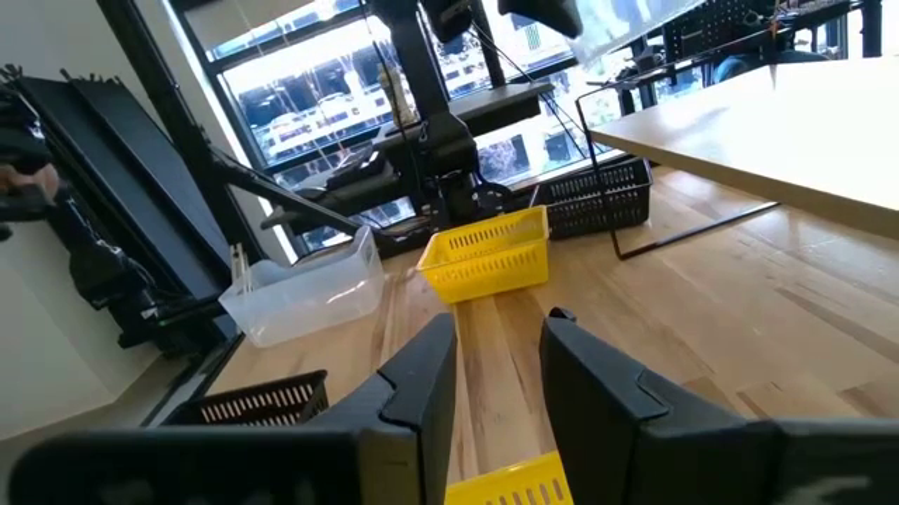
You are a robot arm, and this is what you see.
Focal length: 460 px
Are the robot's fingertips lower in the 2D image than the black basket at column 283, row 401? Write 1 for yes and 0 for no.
0
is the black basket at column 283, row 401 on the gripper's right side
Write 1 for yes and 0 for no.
0
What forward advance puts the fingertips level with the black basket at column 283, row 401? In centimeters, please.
22.2 cm
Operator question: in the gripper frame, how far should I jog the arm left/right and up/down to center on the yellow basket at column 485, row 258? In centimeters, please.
right: 1.9 cm and down: 12.5 cm
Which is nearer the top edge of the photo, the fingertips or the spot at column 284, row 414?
the fingertips
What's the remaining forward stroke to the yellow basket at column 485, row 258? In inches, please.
14.7 in
